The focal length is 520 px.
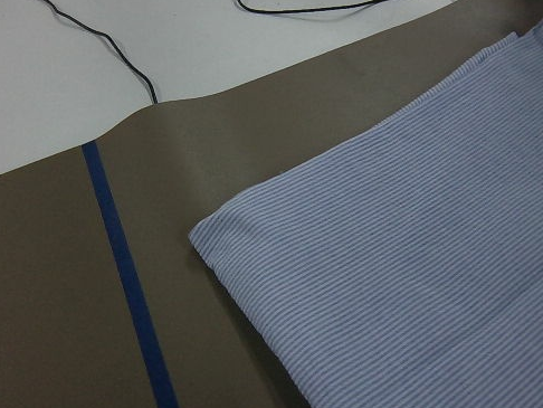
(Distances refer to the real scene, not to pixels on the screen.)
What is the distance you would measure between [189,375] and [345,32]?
42.2 centimetres

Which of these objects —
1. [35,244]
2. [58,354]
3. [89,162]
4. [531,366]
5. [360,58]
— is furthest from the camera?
[360,58]

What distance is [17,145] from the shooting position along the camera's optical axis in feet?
1.708

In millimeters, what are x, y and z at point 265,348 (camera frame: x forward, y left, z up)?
(280, 3, -77)

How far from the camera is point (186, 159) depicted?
1.162ft

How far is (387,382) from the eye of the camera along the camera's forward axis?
26.2 centimetres

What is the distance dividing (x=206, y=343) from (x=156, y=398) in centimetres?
3.6

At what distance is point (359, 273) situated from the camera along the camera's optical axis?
0.971 ft

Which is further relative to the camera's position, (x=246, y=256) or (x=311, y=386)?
(x=246, y=256)

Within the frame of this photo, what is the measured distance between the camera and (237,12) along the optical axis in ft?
1.973

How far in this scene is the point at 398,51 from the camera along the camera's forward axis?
1.283ft

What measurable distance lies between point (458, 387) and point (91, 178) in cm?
25.9

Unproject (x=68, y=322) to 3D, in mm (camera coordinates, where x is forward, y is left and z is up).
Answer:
(300, 114, -67)

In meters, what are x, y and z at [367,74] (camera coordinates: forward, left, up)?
(0.382, -0.071, 0.096)

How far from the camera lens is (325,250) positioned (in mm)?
306

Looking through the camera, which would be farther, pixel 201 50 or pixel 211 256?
pixel 201 50

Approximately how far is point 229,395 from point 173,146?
0.171 meters

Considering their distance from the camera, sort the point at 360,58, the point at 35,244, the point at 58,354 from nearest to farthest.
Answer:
the point at 58,354 → the point at 35,244 → the point at 360,58

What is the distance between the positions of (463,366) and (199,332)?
14.0 cm

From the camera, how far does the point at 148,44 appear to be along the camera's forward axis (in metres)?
0.587

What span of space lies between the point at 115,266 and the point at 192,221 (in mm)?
52

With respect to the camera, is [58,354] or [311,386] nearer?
[311,386]

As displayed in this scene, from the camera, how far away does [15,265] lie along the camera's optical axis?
1.062ft
